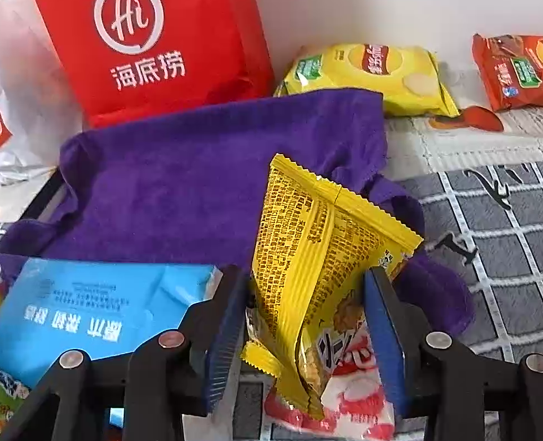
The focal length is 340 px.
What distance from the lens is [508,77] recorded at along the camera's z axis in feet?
0.933

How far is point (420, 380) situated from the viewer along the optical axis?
0.216 ft

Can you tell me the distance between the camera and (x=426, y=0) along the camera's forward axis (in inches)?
12.50

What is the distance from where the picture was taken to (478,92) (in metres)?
0.328

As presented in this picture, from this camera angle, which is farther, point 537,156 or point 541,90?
point 541,90

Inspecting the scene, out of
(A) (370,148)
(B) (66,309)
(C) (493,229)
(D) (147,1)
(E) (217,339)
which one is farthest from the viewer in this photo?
(D) (147,1)

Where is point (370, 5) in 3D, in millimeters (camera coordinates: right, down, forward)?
(113, -254, 335)

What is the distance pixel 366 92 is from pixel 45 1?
0.361 metres

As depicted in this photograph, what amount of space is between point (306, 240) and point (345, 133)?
198 mm

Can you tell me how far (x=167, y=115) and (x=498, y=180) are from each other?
0.327 meters

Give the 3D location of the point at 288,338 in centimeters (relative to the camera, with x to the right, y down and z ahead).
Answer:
(0.5, 3.9, 10.7)

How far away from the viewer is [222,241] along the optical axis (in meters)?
0.244

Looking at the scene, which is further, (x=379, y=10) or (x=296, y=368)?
(x=379, y=10)

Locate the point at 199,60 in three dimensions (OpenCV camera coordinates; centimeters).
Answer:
(-7.3, -15.4, 30.4)

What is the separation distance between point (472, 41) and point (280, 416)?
458mm

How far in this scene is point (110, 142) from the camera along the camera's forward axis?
36.6cm

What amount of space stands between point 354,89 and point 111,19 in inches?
10.18

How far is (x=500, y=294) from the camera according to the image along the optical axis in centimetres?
16.2

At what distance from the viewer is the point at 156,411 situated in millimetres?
57

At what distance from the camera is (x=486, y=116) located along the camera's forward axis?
0.971 ft

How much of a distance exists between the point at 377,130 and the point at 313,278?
0.178 m

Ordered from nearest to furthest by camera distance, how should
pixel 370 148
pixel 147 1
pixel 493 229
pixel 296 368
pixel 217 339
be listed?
pixel 217 339, pixel 296 368, pixel 493 229, pixel 370 148, pixel 147 1

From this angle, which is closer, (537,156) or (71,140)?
(537,156)
